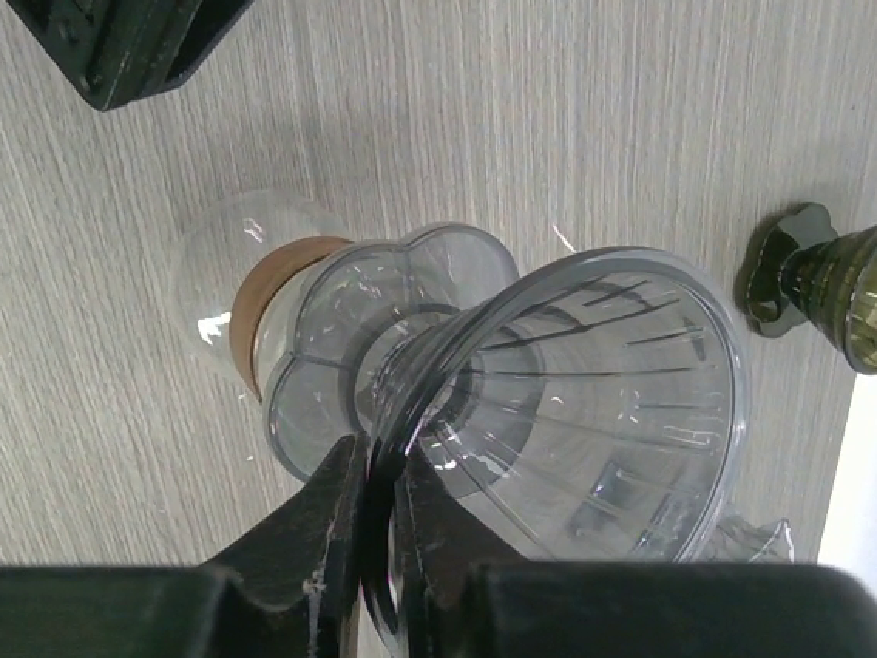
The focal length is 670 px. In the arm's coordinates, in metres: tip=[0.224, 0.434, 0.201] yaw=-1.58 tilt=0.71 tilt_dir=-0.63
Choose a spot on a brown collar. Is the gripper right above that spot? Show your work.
Brown collar: at (257, 305)
Where the gripper would land: (318, 397)
Error right in the image ~ 0.002 m
Error up in the image ~ 0.012 m
Image right, in the arm's axes = (cos(yaw), sin(yaw)) = (cos(-1.58), sin(-1.58)) = (-0.009, -1.000)
Image up, in the arm's axes = (-sin(yaw), cos(yaw)) = (1.000, -0.009)
Move = error right * image right + error up * image up = 0.002 * (-0.009, -1.000) + 0.012 * (1.000, -0.009) = (0.012, -0.002) m
New position = tip + move = (0.224, 0.434) + (0.012, -0.002) = (0.236, 0.432) m
Distance to move = sqrt(0.012**2 + (-0.002)**2) = 0.012 m
Lined up (within 0.02 m)? 0.012 < 0.02, so yes
